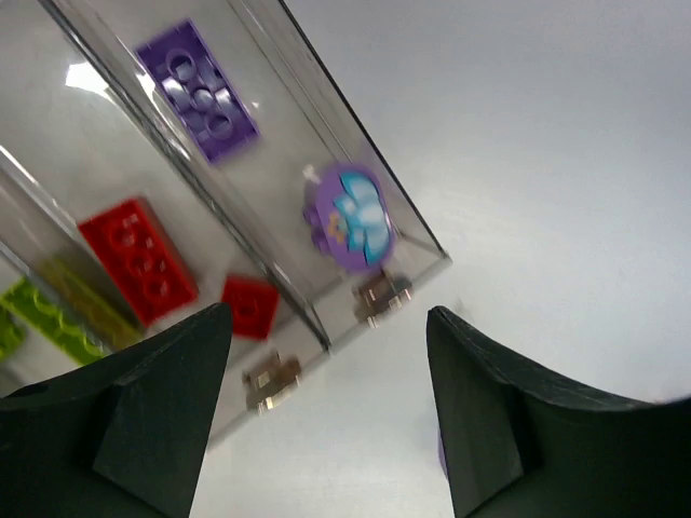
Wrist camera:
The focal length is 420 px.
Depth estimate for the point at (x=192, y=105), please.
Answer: 20.2 centimetres
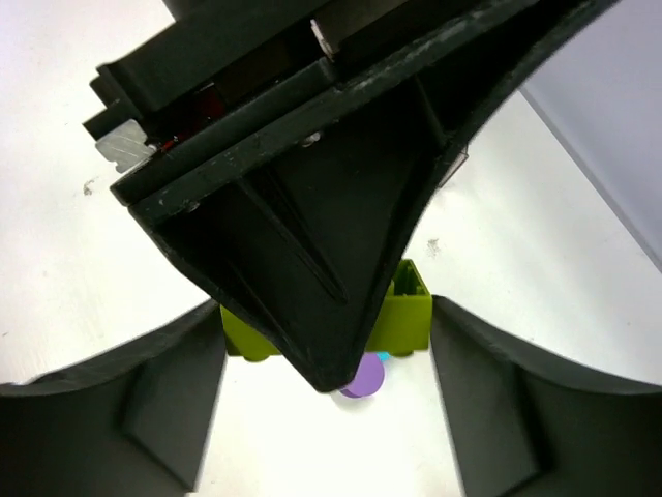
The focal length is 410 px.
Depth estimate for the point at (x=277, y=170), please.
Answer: 9.2 centimetres
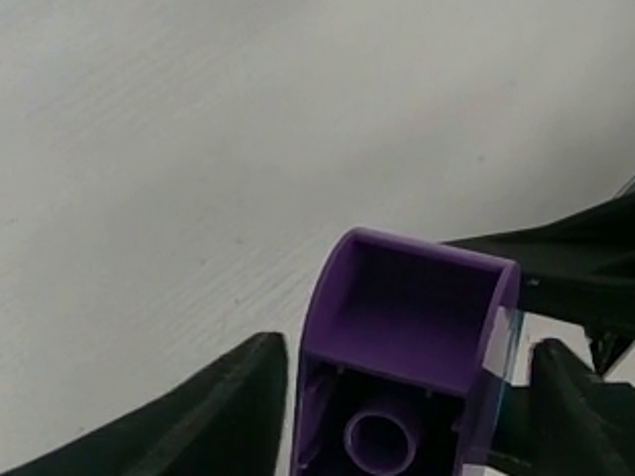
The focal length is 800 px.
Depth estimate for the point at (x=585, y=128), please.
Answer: 44.8 centimetres
